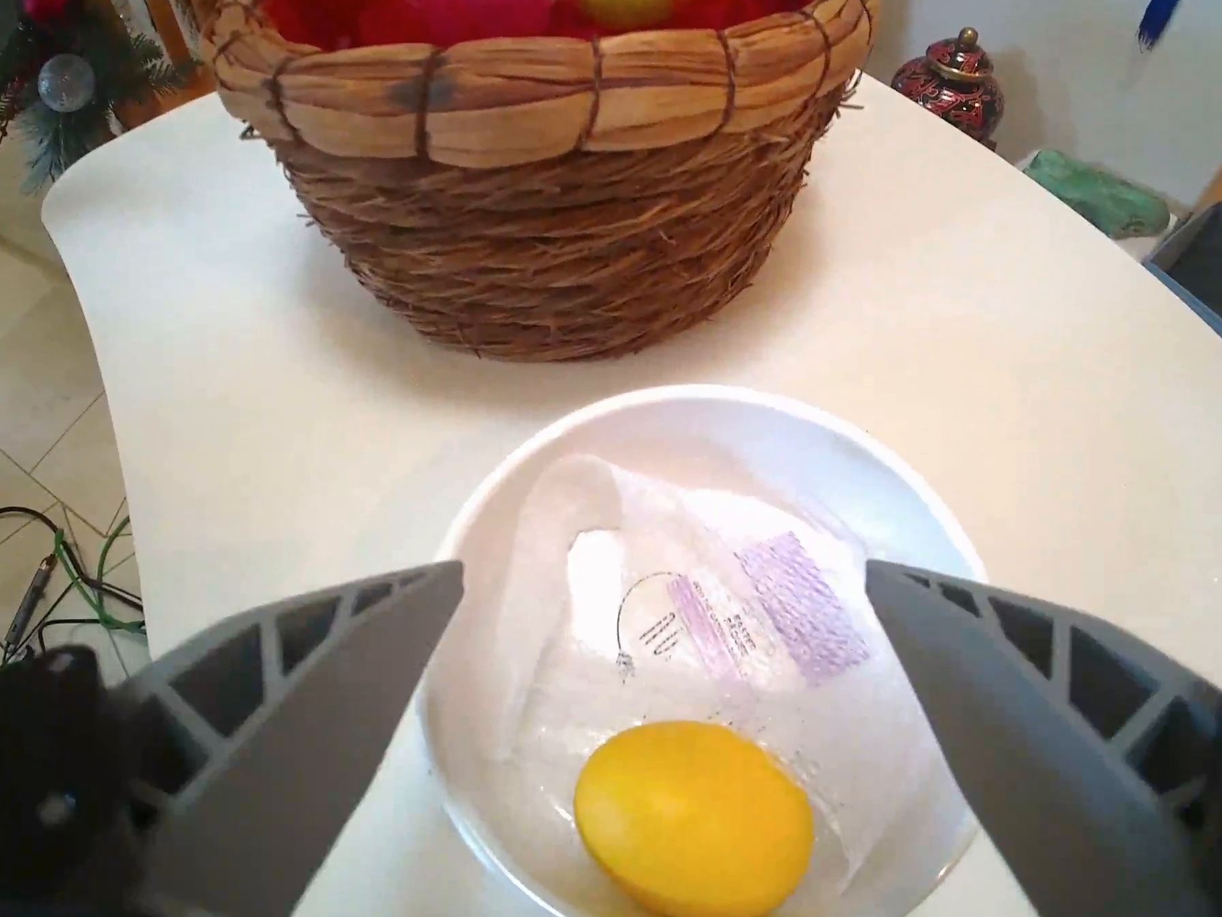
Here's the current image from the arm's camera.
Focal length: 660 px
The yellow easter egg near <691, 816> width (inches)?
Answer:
about 2.0 inches
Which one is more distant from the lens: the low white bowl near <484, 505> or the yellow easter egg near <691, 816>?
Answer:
the low white bowl
